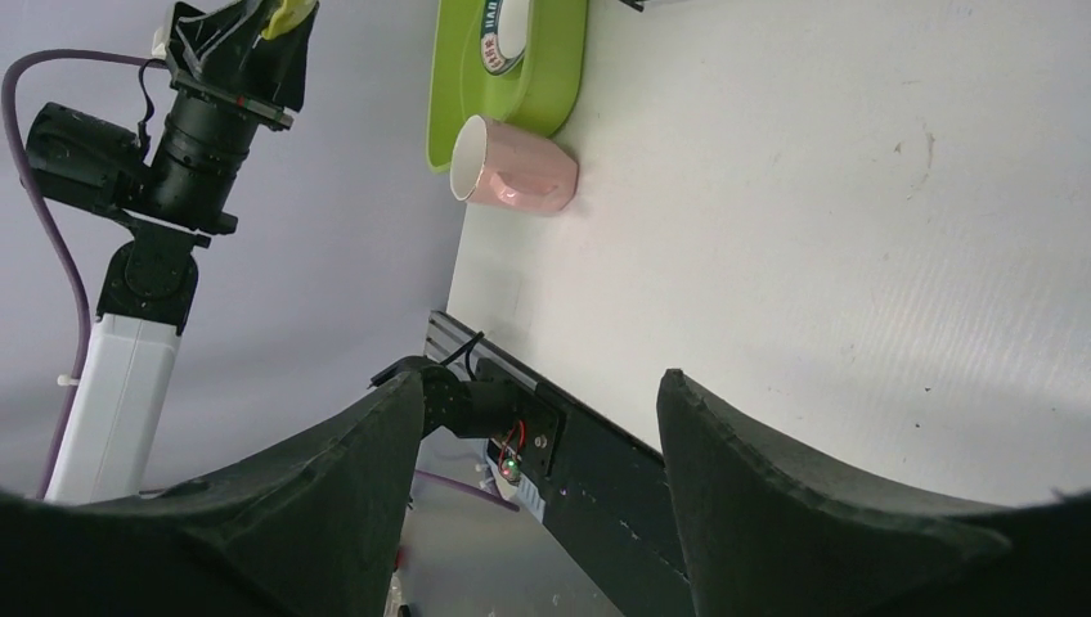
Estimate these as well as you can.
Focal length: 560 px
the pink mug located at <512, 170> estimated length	12.8 cm
